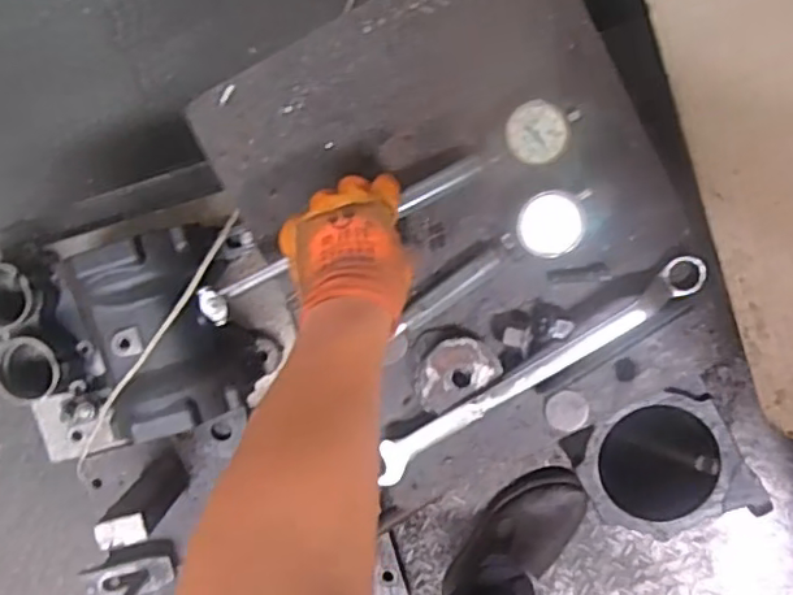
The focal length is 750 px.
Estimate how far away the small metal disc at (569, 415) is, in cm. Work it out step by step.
Edges: (544, 412), (590, 412)
True size across the view ~ 4.1 cm
Apparent size = 590 - 544 = 46 px
Depth = focal length * true size / apparent size = 750 * 4.1 / 46 = 66.8 cm
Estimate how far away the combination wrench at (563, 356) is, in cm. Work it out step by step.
Edges: (383, 466), (704, 260)
True size across the view ~ 33.4 cm
Apparent size = sqrt((704 - 383)**2 + (466 - 260)**2) = 381 px
Depth = focal length * true size / apparent size = 750 * 33.4 / 381 = 65.7 cm
